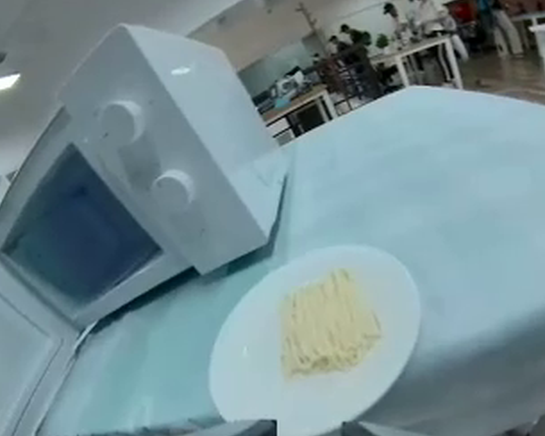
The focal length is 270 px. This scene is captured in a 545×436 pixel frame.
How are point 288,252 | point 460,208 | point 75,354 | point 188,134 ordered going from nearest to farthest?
point 460,208 < point 188,134 < point 288,252 < point 75,354

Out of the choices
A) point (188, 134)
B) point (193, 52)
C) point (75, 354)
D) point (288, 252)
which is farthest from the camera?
point (75, 354)

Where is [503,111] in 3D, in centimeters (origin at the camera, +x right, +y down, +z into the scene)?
(30.3, -16.6, 29.7)

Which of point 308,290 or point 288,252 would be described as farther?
point 288,252

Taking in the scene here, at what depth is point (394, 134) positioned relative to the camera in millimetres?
413

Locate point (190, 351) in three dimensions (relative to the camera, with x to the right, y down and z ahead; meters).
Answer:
(-0.078, 0.117, 0.222)

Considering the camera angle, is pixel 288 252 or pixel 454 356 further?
pixel 288 252

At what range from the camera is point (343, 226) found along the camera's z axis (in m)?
0.256

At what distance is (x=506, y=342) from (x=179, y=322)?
29.1 cm

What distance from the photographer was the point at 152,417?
17.5cm

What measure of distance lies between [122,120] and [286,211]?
0.220m

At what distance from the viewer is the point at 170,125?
226 mm

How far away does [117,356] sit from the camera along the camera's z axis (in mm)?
298

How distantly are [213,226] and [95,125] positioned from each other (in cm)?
14.4

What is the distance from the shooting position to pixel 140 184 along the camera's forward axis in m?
0.257

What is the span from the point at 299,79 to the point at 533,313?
3043 millimetres

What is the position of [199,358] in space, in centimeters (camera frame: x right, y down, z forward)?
(-6.5, 11.5, 20.7)

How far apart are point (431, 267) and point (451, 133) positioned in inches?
9.90

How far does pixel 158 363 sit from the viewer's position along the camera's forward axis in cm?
23.4

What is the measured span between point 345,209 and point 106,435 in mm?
331

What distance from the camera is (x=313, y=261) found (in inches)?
8.55

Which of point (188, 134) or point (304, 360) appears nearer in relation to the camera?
point (304, 360)

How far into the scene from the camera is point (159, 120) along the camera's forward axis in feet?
0.735
